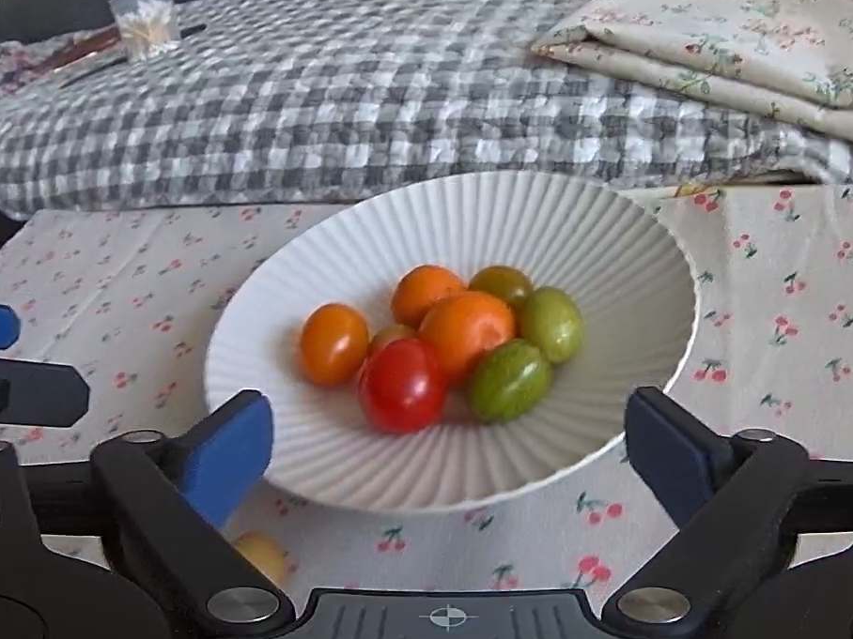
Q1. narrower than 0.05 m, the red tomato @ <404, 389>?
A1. Yes

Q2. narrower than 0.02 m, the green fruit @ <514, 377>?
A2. No

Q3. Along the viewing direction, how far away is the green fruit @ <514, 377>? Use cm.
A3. 25.9 cm

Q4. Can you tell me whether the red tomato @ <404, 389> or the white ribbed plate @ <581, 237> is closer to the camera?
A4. The red tomato

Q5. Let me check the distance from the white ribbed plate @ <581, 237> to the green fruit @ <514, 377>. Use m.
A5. 0.099 m

